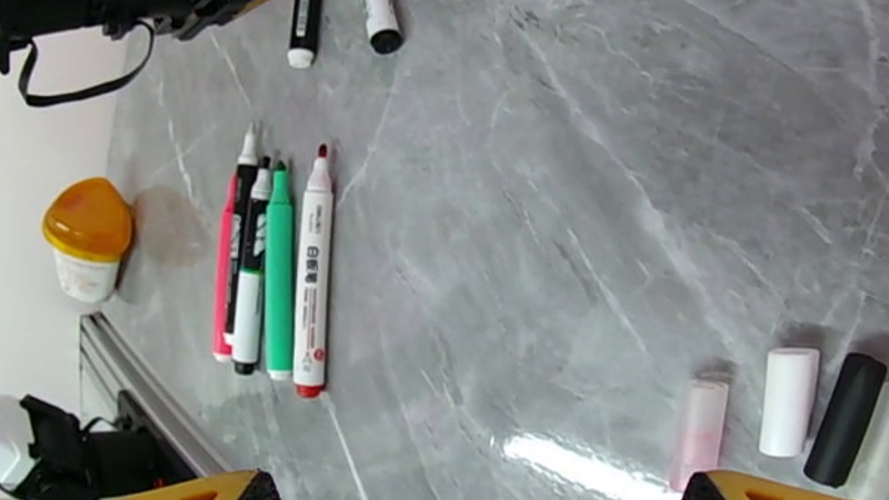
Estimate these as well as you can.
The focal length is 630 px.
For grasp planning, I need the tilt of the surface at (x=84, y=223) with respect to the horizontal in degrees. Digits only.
80
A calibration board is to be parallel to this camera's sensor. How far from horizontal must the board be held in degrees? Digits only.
44
